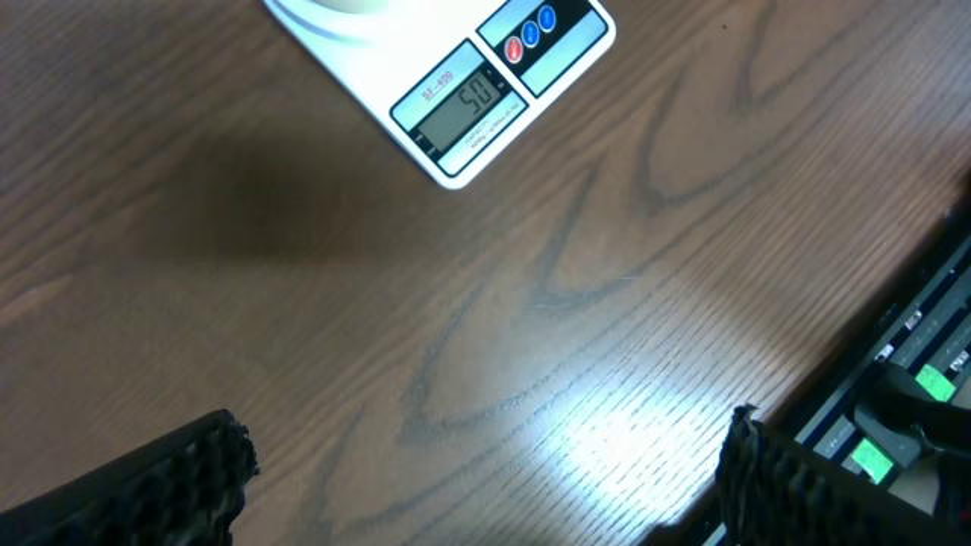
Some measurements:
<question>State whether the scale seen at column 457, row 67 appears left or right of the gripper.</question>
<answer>Left for the scale seen at column 457, row 67.</answer>
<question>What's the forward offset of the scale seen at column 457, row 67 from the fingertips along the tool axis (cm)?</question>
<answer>25.0cm along the approach axis.</answer>
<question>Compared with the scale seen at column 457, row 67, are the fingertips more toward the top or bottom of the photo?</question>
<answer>The fingertips are nearer the bottom of the photo than the scale seen at column 457, row 67.</answer>
